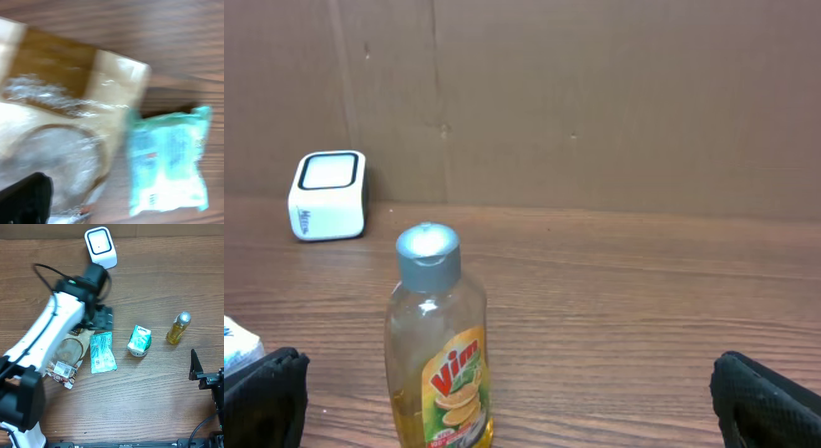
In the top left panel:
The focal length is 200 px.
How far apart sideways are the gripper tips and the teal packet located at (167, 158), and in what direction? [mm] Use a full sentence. Seen from the wrist camera, the teal packet located at (167, 158) is offset from the fingertips by 25mm right.
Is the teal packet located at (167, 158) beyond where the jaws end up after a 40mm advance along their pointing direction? yes
